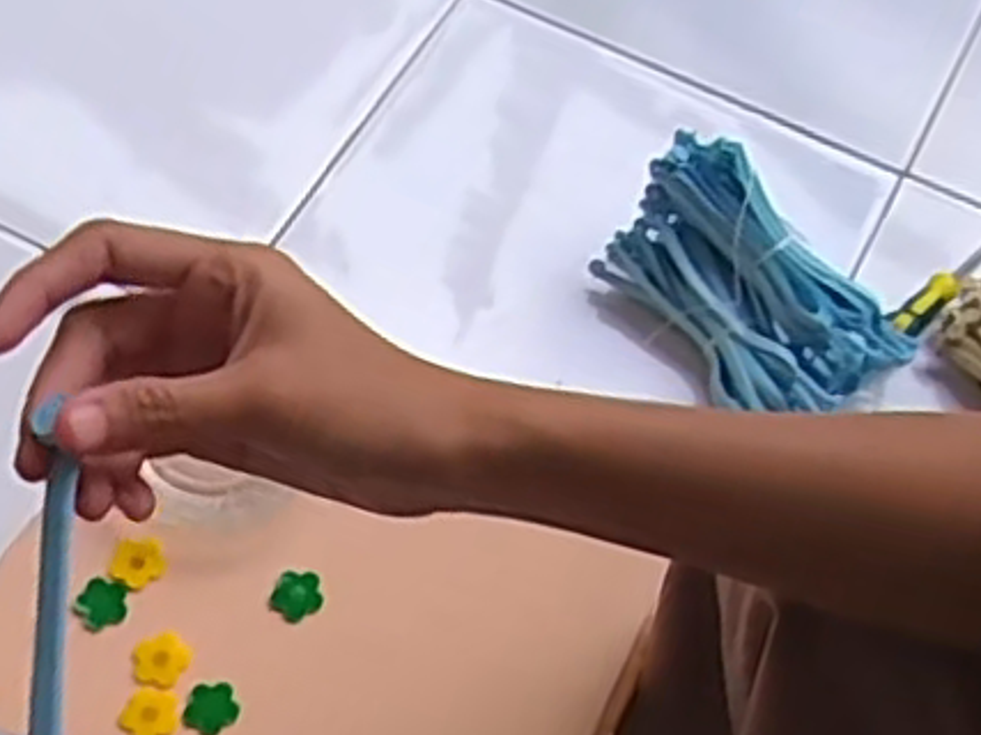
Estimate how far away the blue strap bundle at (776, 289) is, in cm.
90.2
